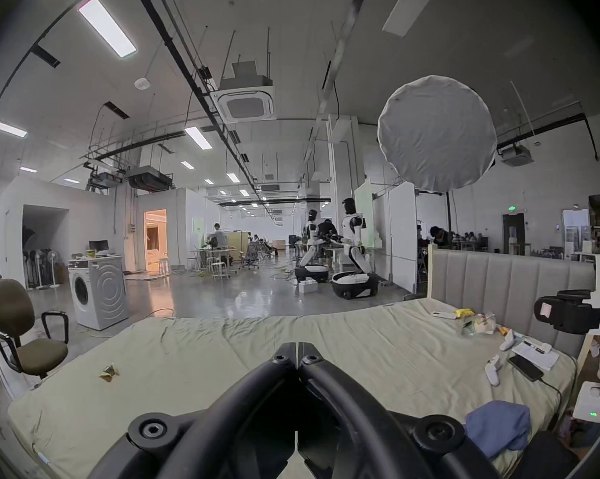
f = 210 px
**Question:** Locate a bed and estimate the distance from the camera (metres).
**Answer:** (173, 356), 0.65 meters

